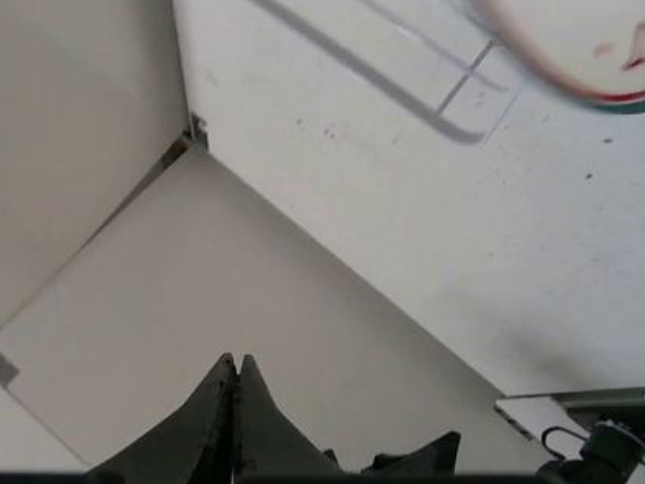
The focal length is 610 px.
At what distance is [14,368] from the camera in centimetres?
96.4

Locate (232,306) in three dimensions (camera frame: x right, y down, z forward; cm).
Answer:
(-16.3, 11.8, 108.3)

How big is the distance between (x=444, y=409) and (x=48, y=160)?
30.86 inches

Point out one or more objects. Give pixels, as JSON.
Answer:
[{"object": "rack wire", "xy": [310, 10]}]

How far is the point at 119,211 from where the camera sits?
1091 mm

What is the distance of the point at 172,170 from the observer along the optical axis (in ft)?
3.737

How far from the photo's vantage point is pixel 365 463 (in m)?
1.049

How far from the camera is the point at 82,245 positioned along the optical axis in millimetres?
1046

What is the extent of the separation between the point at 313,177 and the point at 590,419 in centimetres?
50.6

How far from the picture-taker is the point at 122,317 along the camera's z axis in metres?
1.034

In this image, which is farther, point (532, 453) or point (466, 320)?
point (532, 453)

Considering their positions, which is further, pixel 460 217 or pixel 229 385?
pixel 460 217

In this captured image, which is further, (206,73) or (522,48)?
(206,73)

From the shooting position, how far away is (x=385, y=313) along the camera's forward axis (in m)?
1.126

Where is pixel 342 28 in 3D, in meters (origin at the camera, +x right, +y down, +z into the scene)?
(0.016, -0.189, 0.562)

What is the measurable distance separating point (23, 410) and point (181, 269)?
14.22 inches

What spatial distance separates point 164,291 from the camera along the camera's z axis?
41.96 inches

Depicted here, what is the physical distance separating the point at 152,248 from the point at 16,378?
324mm
